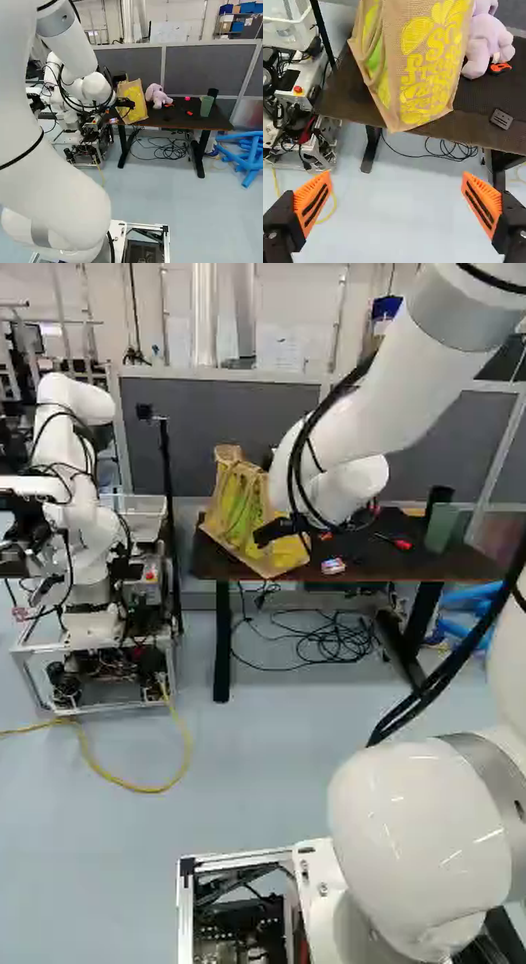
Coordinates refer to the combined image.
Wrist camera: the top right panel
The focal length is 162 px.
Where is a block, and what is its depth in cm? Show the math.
Pixel: (501, 118)
Edges: (492, 114), (510, 124)
Size in the image = sqrt((510 - 492)^2 + (124 - 114)^2) = 21 px
Real size: about 6.0 cm
Distance from the camera = focal length * real size / size in the image = 162 * 6.0 / 21 = 46.3 cm
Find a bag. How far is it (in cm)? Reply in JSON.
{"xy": [427, 61], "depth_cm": 29.2}
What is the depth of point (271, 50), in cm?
73.0
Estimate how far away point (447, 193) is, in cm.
101.2
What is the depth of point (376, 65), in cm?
43.8
